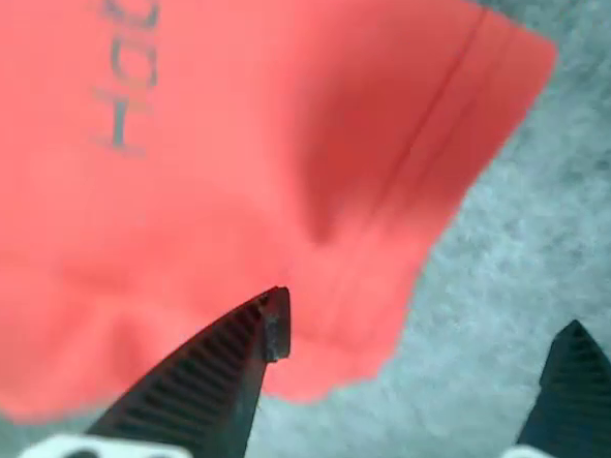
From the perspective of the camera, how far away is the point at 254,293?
174 mm

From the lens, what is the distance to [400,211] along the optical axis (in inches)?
6.07

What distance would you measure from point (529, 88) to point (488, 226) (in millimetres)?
47

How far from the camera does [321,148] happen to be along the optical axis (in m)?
0.144

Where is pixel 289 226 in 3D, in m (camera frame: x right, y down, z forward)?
(-0.005, -0.001, 0.159)

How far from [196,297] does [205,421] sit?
85 millimetres

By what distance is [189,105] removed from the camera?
13.8cm

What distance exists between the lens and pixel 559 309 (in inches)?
6.81

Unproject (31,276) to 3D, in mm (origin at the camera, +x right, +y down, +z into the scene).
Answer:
(-99, 17, 173)

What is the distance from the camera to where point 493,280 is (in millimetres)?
167

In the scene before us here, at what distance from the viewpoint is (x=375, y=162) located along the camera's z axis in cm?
14.6

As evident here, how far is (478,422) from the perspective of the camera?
206 millimetres

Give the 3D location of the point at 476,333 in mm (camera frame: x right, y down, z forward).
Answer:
(67, 41, 180)

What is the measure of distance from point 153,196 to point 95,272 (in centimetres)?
4.0

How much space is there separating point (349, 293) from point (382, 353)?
0.033m

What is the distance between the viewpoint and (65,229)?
0.162 metres

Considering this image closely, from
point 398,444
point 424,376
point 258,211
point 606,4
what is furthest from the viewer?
point 398,444

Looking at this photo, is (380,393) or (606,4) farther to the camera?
(380,393)

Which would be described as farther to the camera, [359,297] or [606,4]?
[359,297]

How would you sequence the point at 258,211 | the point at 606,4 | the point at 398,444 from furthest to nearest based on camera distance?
1. the point at 398,444
2. the point at 258,211
3. the point at 606,4

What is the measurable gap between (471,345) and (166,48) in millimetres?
152

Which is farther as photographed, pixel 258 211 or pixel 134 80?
pixel 258 211
